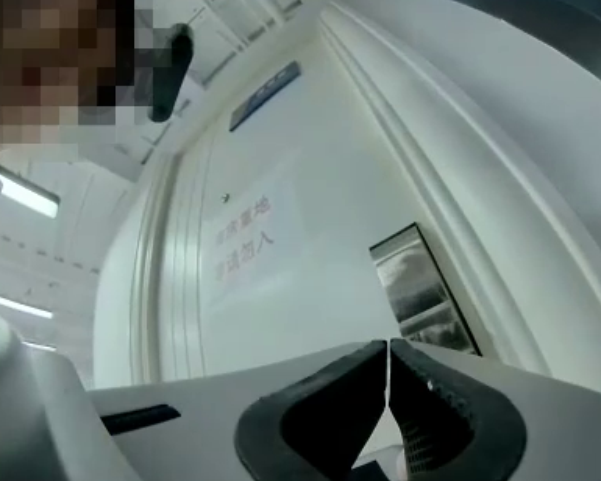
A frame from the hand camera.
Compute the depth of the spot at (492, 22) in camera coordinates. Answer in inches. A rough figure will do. 9 in.
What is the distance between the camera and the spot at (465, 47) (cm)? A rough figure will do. 25 cm.
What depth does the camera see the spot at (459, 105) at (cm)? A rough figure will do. 20 cm.
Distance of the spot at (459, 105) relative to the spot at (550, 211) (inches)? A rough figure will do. 6 in.
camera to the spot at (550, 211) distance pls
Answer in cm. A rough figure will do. 12 cm.
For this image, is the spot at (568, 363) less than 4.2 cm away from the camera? No.
